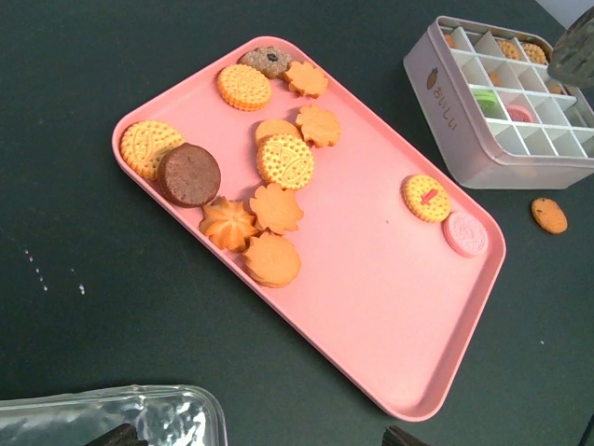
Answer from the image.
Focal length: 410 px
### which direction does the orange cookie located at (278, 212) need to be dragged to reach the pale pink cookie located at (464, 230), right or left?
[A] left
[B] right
[B] right

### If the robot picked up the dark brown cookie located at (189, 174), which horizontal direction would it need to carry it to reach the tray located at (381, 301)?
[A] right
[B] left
[A] right

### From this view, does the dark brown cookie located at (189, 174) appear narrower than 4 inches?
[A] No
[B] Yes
[B] Yes

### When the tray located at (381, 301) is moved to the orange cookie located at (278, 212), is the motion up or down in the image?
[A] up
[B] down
[A] up

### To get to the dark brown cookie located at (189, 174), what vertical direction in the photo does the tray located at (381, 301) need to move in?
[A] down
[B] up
[B] up

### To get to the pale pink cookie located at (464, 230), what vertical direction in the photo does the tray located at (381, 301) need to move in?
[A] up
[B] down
[A] up

